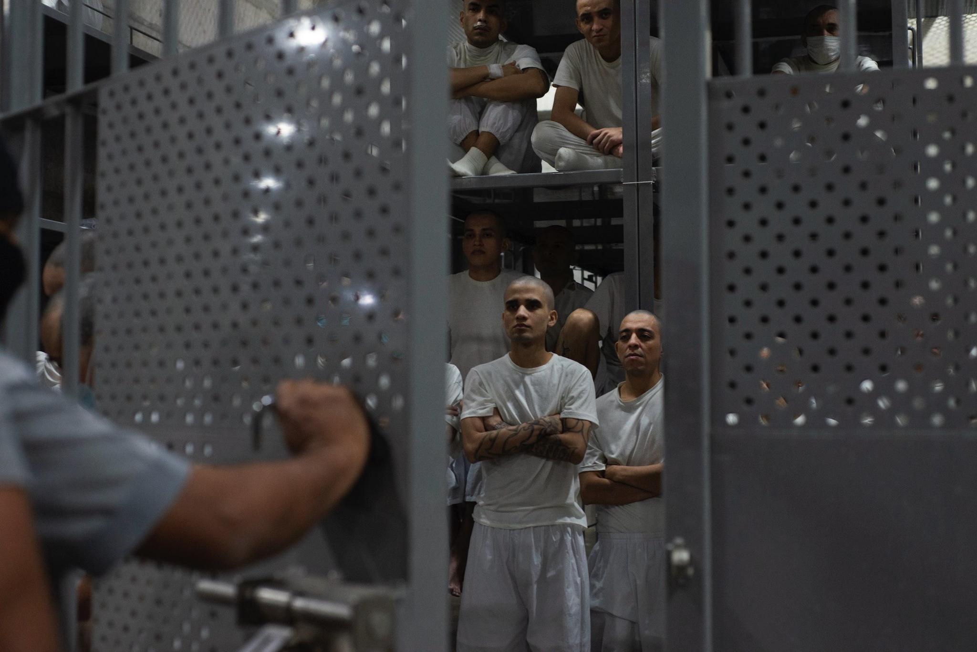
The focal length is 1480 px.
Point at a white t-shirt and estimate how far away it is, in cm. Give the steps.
Position in the image: (525, 471)
Opposite edges: (530, 369), (530, 526)
Size in pixels = 526 - 369 = 157 px
Real size ≈ 51.6 cm
Distance = focal length · real size / size in pixels = 1480 · 51.6 / 157 = 486.4 cm
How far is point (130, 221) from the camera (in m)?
3.085
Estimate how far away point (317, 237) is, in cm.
288.2
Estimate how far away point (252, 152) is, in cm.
294.7
